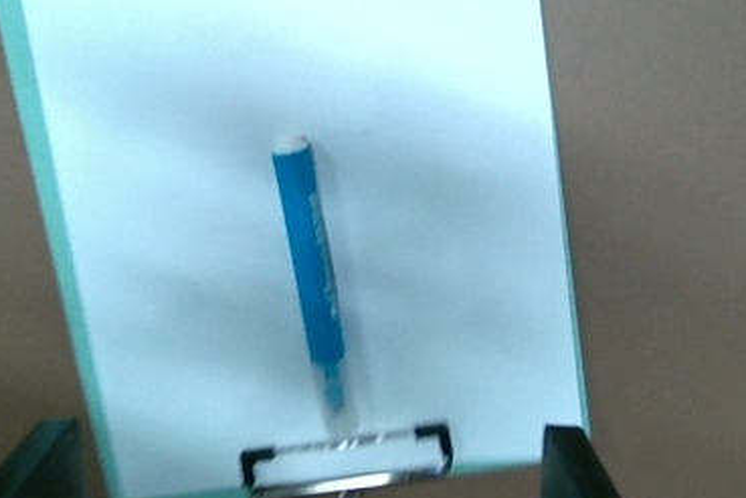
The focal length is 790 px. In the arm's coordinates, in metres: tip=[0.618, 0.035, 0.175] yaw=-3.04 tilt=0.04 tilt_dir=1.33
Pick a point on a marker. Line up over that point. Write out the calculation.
Marker: pixel (310, 280)
Going straight down, the gripper lands at: (346, 237)
Offset right in the image ≈ -0.015 m
Offset up in the image ≈ -0.016 m
Image right, in the arm's axes = (cos(yaw), sin(yaw)) = (cos(-3.04), sin(-3.04)) = (-0.995, -0.101)
Image up, in the arm's axes = (-sin(yaw), cos(yaw)) = (0.101, -0.995)
Move = offset right * image right + offset up * image up = -0.015 * (-0.995, -0.101) + (-0.016) * (0.101, -0.995) = (0.013, 0.017) m
New position = tip + move = (0.618, 0.035) + (0.013, 0.017) = (0.631, 0.052) m
Length of the move = sqrt(0.013^2 + 0.017^2) = 0.021 m
Lined up to begin with (within 0.02 m)? 0.021 >= 0.02, so no
